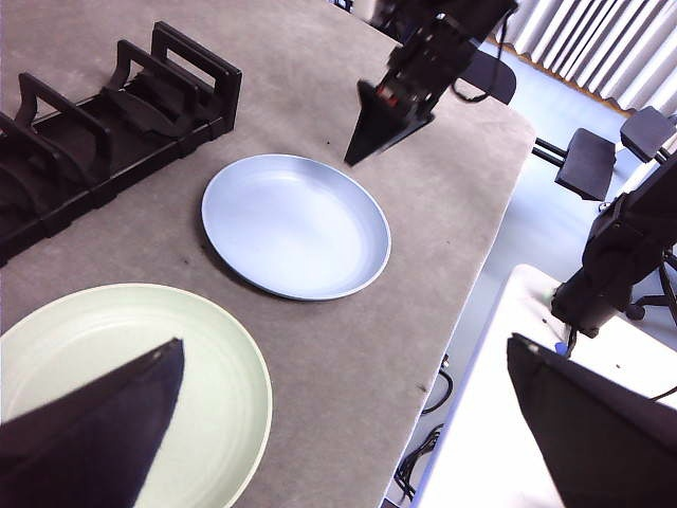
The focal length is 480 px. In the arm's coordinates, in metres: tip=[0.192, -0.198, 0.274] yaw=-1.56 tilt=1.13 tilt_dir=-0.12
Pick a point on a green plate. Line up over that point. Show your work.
Green plate: at (217, 392)
Going straight down, the gripper lands: below the image
Offset right in the image: about -0.036 m
Offset up in the image: about 0.108 m
Image right, in the arm's axes = (cos(yaw), sin(yaw)) = (cos(-1.56), sin(-1.56)) = (0.011, -1.000)
Image up, in the arm's axes = (-sin(yaw), cos(yaw)) = (1.000, 0.011)
Move = offset right * image right + offset up * image up = -0.036 * (0.011, -1.000) + 0.108 * (1.000, 0.011) = (0.108, 0.037) m
New position = tip + move = (0.192, -0.198) + (0.108, 0.037) = (0.300, -0.161) m
Length of the move = sqrt(0.108^2 + 0.037^2) = 0.114 m
Lined up already (within 0.02 m)? 0.114 >= 0.02, so no
